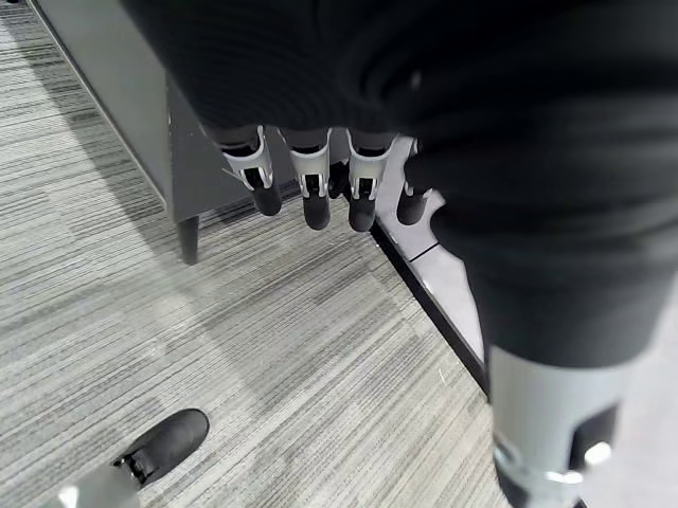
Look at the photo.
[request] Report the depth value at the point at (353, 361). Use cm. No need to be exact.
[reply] 64 cm
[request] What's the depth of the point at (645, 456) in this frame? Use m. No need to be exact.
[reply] 0.61 m
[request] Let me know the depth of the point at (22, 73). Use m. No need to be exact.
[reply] 0.53 m
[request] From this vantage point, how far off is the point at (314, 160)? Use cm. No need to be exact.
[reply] 14 cm
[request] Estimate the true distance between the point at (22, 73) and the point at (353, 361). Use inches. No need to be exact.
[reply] 30 in
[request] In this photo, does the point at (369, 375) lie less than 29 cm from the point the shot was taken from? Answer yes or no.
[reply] no
